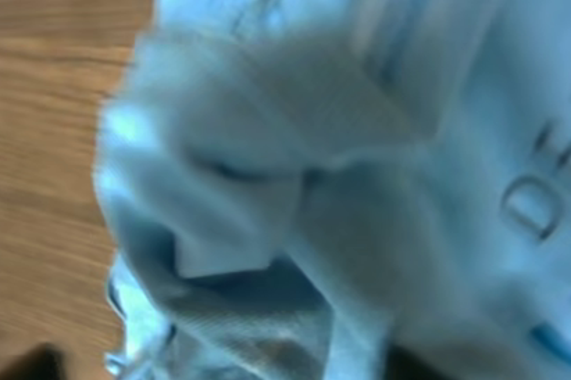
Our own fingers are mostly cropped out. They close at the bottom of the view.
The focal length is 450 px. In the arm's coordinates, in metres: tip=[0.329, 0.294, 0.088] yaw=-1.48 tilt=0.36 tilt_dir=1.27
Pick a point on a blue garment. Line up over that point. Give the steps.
Blue garment: pixel (382, 178)
Where the gripper would land: (255, 302)
Gap right in the image ≈ 0.029 m
Gap up in the image ≈ 0.030 m
Image right, in the arm's axes = (cos(yaw), sin(yaw)) = (cos(-1.48), sin(-1.48)) = (0.091, -0.996)
Image up, in the arm's axes = (-sin(yaw), cos(yaw)) = (0.996, 0.091)
Move = gap right * image right + gap up * image up = 0.029 * (0.091, -0.996) + 0.030 * (0.996, 0.091) = (0.033, -0.026) m
Goal = tip + move = (0.329, 0.294) + (0.033, -0.026) = (0.362, 0.268) m
Distance to move = sqrt(0.033^2 + (-0.026)^2) = 0.042 m
Lined up before moving (within 0.02 m)? 0.042 >= 0.02, so no
